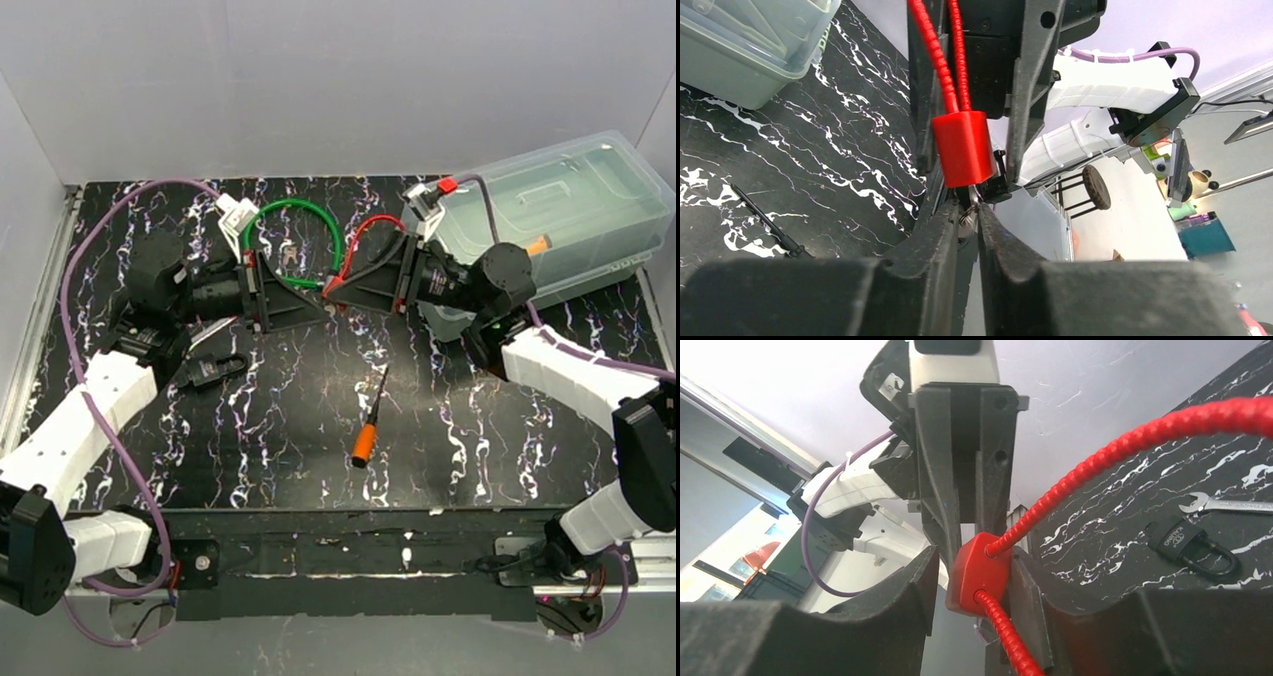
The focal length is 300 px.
the wrench at pixel 1232,504 L/R of the jaws: Right
the black padlock at pixel 1190,546 left or right of hand: Right
the black padlock at pixel 1190,546 depth (from camera): 384 millimetres
the wrench at pixel 1232,504 along-axis offset from the jaw tips: 170 millimetres
